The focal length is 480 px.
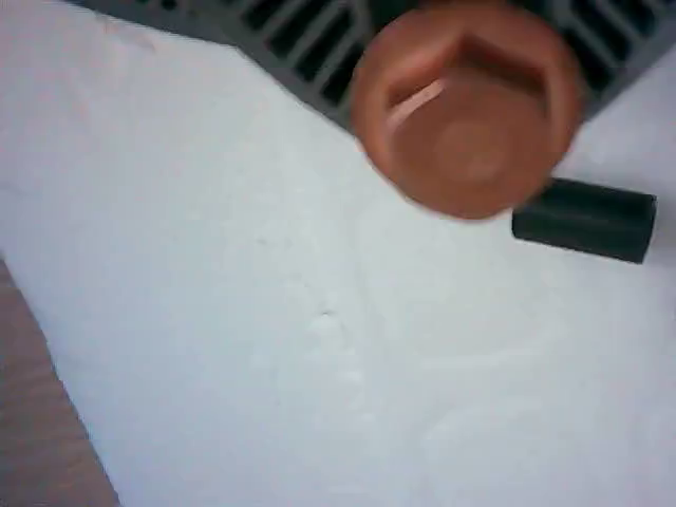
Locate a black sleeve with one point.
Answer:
[586, 219]

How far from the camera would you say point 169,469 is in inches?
7.72

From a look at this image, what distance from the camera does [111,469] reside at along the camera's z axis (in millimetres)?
192

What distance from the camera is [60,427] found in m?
0.196

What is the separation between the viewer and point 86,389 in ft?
0.632

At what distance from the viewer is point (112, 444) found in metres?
0.193

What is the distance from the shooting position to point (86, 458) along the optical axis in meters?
0.197

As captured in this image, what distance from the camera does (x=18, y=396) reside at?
7.62 inches

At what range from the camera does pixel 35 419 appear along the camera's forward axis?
0.637 feet
